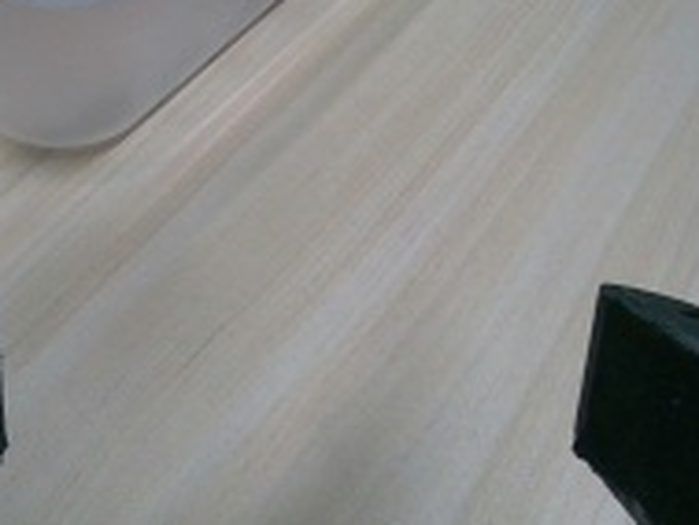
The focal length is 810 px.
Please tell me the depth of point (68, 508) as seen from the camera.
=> Approximately 13.5 cm.
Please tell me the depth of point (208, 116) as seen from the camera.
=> Approximately 19.4 cm.
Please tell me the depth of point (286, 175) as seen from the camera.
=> Approximately 18.9 cm.
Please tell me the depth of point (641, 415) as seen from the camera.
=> Approximately 8.3 cm.
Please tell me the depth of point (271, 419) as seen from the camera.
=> Approximately 15.4 cm.
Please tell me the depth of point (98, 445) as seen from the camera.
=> Approximately 14.3 cm.
